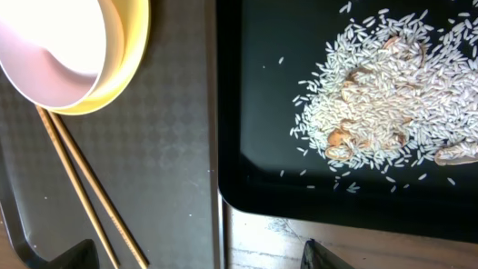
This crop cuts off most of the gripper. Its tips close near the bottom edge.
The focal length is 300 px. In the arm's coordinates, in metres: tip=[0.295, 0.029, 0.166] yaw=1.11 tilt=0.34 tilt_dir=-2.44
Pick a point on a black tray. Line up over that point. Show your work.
Black tray: pixel (273, 26)
Spot straight below the gripper: (261, 142)
Gap right in the picture ≈ 0.004 m
Gap up in the picture ≈ 0.091 m
Picture right, in the arm's axes = (cos(yaw), sin(yaw)) = (cos(1.11), sin(1.11)) = (0.445, 0.896)
Picture up, in the arm's axes = (-sin(yaw), cos(yaw)) = (-0.896, 0.445)
Move = gap right · picture right + gap up · picture up = 0.004 · (0.445, 0.896) + 0.091 · (-0.896, 0.445) = (-0.080, 0.044) m
Target = tip + move = (0.295, 0.029) + (-0.080, 0.044) = (0.215, 0.073) m
Distance to move = √((-0.080)² + 0.044²) = 0.091 m
Lined up to begin with (within 0.02 m)? 0.091 ≥ 0.02, so no
